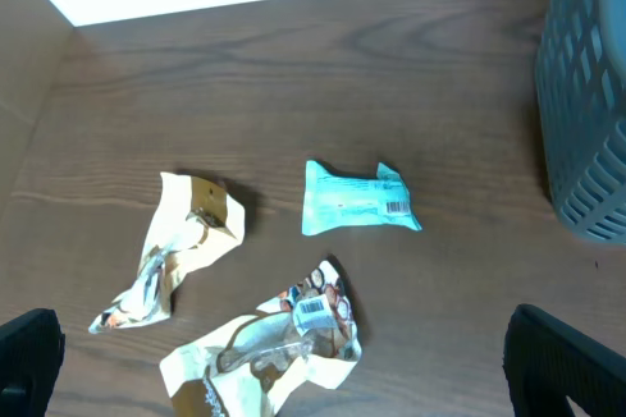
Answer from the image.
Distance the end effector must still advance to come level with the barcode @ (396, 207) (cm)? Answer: 30.4 cm.
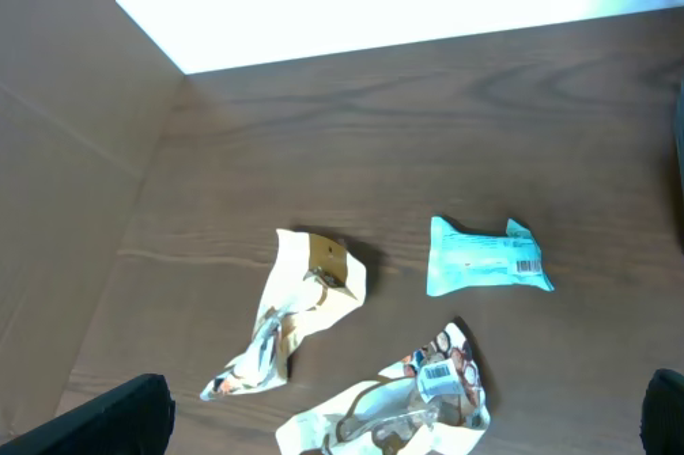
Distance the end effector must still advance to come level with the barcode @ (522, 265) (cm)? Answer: 30.5 cm.
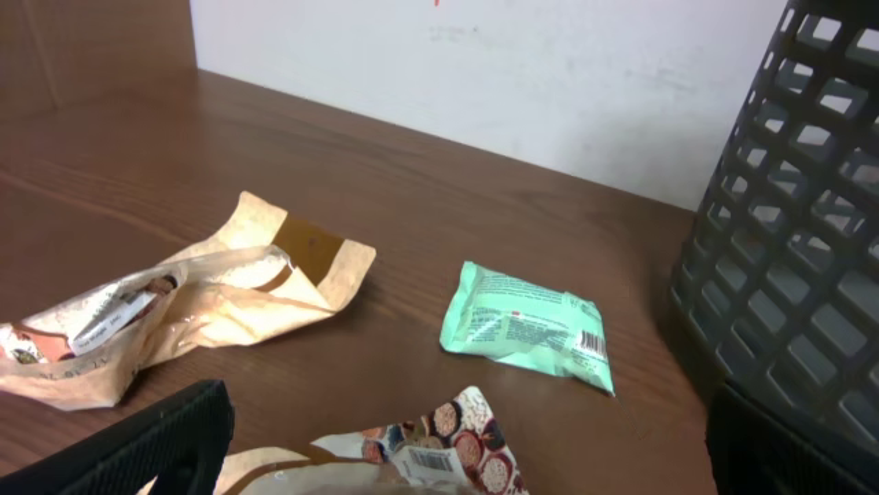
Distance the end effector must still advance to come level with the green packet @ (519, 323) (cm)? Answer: 18.0 cm.
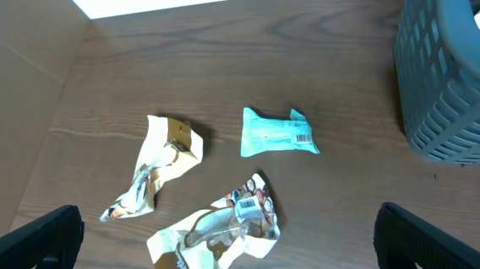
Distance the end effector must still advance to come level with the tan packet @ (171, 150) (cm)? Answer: 33.7 cm.
